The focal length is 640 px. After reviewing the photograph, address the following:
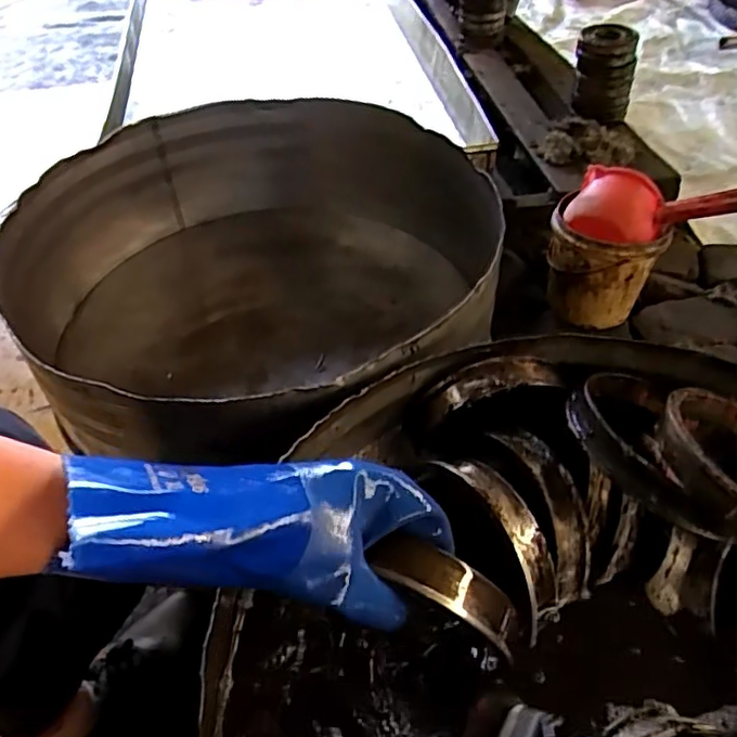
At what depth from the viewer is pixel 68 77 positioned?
6.044ft

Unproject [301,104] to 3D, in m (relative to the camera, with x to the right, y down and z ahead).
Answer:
(-0.099, -0.394, 0.953)

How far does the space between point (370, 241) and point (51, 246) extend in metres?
0.467

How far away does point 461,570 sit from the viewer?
1.313 ft

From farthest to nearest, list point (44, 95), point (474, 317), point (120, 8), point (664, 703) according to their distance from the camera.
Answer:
point (120, 8) > point (44, 95) > point (474, 317) > point (664, 703)

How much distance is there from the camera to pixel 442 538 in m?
0.405

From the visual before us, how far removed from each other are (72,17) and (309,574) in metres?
2.413

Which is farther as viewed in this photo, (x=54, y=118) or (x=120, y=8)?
(x=120, y=8)

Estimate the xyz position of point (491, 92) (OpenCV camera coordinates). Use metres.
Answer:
(0.278, -0.622, 1.441)

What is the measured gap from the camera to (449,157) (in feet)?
2.798

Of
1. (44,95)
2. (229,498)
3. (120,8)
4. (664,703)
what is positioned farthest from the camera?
(120,8)

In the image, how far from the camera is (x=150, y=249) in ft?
3.281

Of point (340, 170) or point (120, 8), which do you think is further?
point (120, 8)

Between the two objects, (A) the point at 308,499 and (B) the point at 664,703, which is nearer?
(A) the point at 308,499

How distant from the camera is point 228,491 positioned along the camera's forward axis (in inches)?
13.79

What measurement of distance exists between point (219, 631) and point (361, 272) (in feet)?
1.973

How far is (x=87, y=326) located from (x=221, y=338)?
18.9 cm

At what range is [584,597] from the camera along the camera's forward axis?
497mm

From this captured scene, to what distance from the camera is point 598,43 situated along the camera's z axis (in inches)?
50.07

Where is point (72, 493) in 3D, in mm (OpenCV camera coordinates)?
(-143, 61, 309)

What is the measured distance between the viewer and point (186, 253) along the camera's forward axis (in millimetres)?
1017

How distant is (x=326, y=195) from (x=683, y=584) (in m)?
0.766

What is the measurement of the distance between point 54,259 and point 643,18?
190.6 cm
